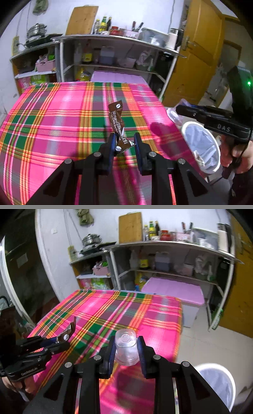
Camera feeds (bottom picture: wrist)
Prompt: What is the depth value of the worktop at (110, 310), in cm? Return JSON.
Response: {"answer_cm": 33.4}

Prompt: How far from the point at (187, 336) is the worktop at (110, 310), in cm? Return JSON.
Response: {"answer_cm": 75.0}

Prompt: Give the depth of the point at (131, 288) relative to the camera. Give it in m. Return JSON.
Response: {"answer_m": 1.267}

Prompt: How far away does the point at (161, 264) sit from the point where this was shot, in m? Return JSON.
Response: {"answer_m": 0.844}

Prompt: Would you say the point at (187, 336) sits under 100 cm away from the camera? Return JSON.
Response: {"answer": true}

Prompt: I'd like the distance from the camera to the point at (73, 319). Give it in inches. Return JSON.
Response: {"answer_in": 13.1}

